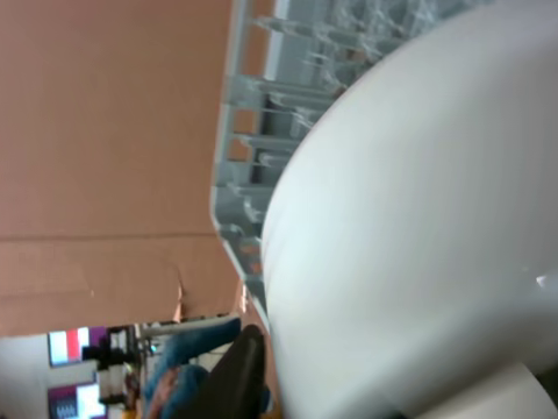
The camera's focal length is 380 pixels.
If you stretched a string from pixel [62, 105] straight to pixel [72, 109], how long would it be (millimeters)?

11 millimeters

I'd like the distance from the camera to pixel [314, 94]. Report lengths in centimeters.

36.8 centimeters

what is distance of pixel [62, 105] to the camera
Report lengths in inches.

17.2 inches

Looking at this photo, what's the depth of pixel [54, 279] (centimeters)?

50.4 centimeters

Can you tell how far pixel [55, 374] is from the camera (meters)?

2.151 meters

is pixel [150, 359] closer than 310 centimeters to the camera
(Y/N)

Y

